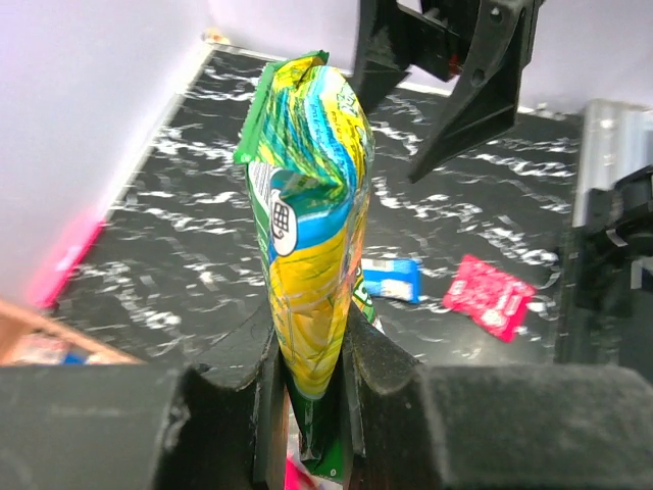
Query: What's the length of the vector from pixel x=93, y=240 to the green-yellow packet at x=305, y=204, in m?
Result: approx 0.687 meters
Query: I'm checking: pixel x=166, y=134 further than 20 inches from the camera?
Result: yes
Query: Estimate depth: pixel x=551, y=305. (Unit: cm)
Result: About 55.0 centimeters from the camera.
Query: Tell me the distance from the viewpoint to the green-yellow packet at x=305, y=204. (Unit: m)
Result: Depth: 0.063 meters.
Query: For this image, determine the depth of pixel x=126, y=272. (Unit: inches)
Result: Depth: 24.3 inches.
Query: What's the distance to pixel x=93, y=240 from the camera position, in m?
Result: Looks like 0.645 meters.
